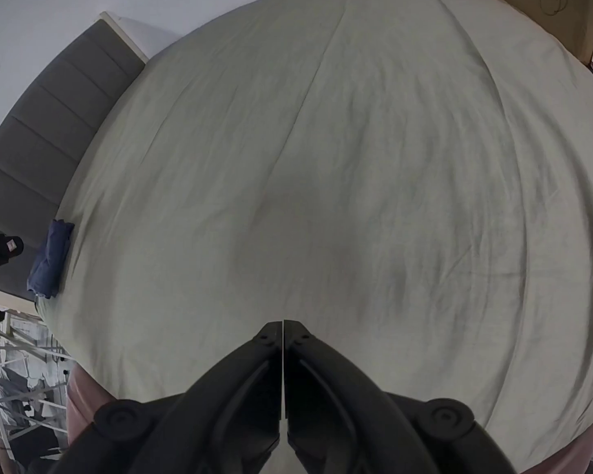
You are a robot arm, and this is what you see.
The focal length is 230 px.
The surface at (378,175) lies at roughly 7 in from the camera.
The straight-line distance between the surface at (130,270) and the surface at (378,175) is 12 in.
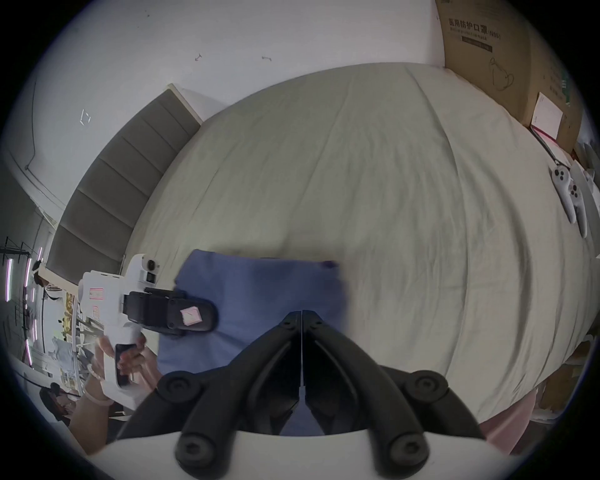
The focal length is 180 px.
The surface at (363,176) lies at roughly 9 in from the camera.
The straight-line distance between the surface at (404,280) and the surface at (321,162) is 9 in.
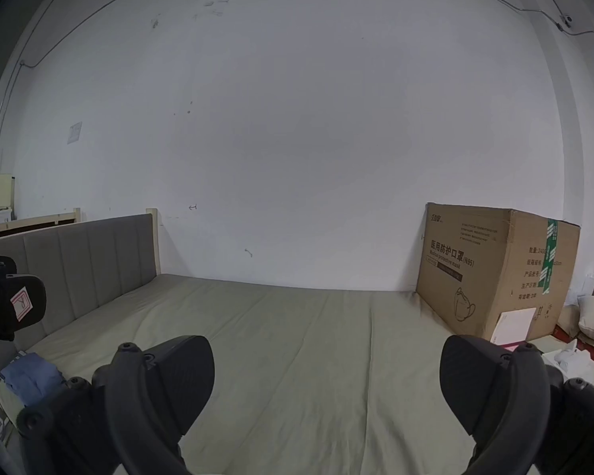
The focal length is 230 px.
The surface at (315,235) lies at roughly 45 in from the camera.
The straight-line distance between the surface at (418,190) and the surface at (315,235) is 23 in.
